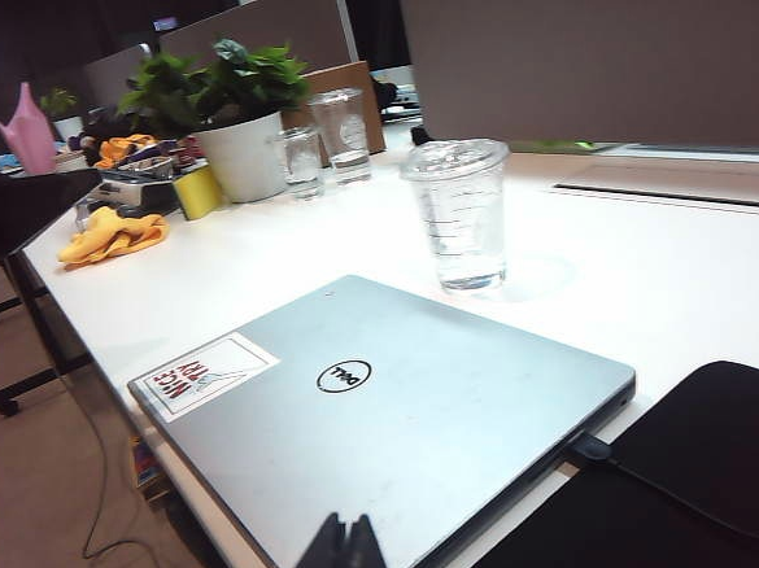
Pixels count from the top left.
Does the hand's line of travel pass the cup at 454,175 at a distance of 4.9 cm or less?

no

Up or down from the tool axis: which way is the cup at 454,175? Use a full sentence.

For pointing at the cup at 454,175, the required vertical shift in the tool frame is down.

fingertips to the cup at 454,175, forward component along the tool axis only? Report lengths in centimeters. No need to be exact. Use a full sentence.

Along the gripper's pointing direction, the cup at 454,175 lies ahead of the fingertips by 40 cm.

